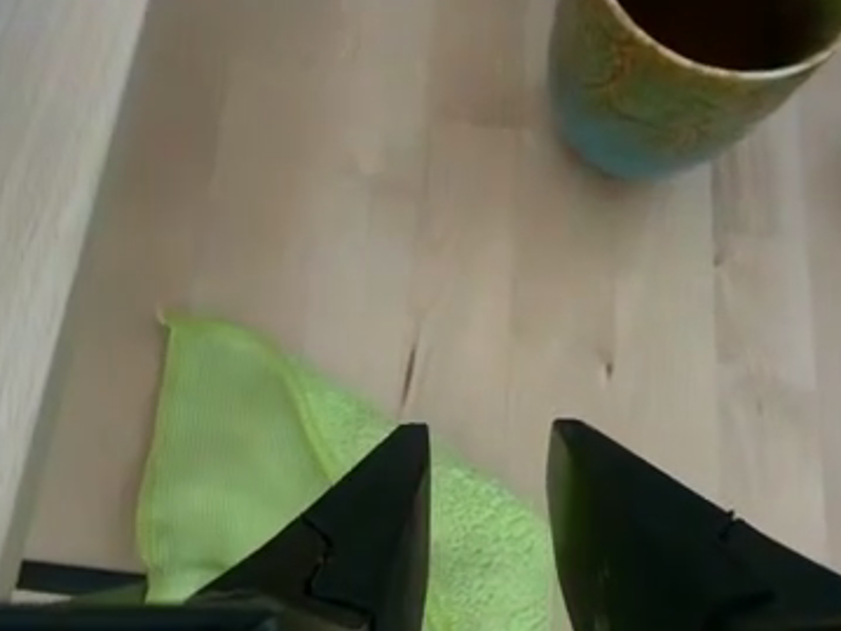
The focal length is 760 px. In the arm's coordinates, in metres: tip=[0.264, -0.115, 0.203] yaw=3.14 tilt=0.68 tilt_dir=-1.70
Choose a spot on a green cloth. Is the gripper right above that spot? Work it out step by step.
Green cloth: pixel (244, 484)
Going straight down, the gripper lands at: (389, 540)
Gap right in the image ≈ -0.059 m
Gap up in the image ≈ 0.022 m
Image right, in the arm's axes = (cos(yaw), sin(yaw)) = (cos(3.14), sin(3.14)) = (-1.000, 0.002)
Image up, in the arm's axes = (-sin(yaw), cos(yaw)) = (-0.002, -1.000)
Move = gap right * image right + gap up * image up = -0.059 * (-1.000, 0.002) + 0.022 * (-0.002, -1.000) = (0.059, -0.022) m
New position = tip + move = (0.264, -0.115) + (0.059, -0.022) = (0.323, -0.137) m
Length of the move = sqrt(0.059^2 + (-0.022)^2) = 0.063 m
Lined up (within 0.02 m)? 0.063 >= 0.02, so no
